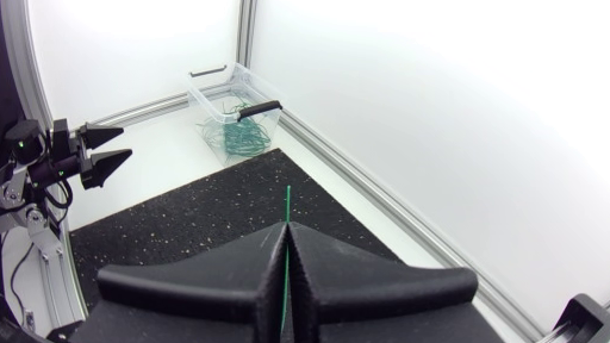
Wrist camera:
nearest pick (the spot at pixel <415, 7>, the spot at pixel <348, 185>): spot at pixel <415, 7>
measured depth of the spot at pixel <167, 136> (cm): 72.1
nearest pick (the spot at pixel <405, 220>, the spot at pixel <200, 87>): spot at pixel <405, 220>
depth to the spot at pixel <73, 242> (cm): 40.0
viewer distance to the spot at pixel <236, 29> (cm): 82.3
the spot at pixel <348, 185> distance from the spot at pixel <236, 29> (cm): 64.3
